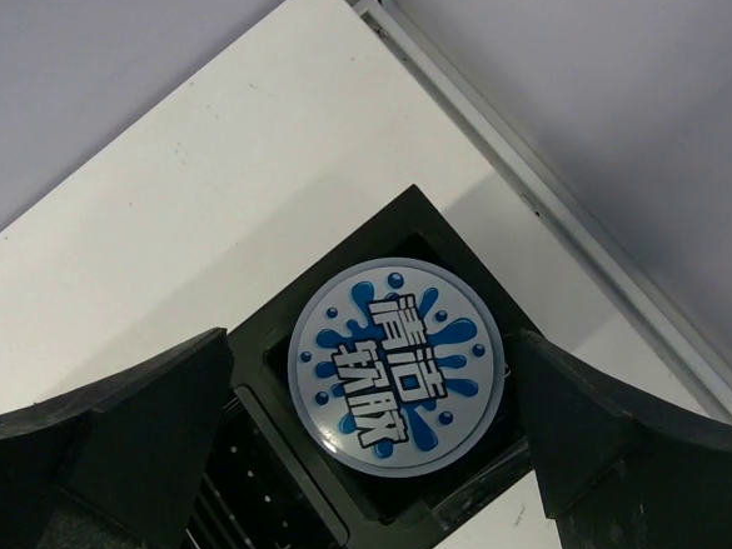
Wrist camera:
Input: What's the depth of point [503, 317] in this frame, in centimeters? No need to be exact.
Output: Approx. 17 centimeters
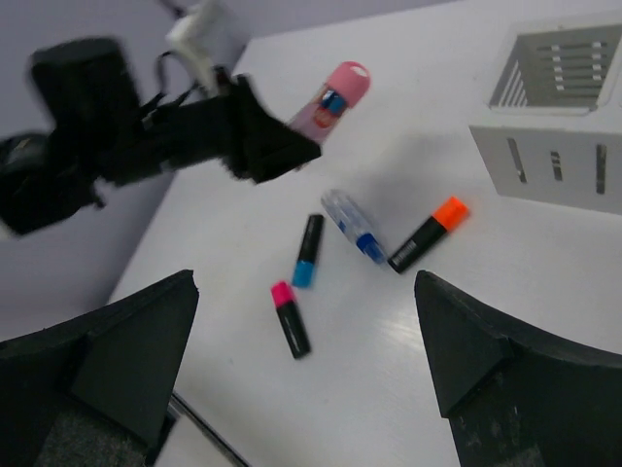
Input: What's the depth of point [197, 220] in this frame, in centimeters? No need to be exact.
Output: Approx. 71 centimeters
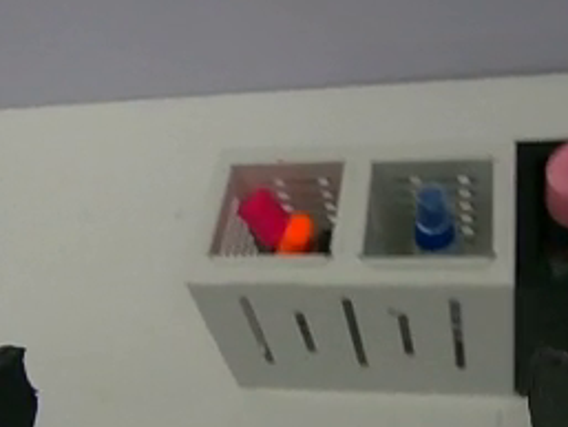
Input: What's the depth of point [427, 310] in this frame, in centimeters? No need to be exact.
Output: Approx. 49 centimeters
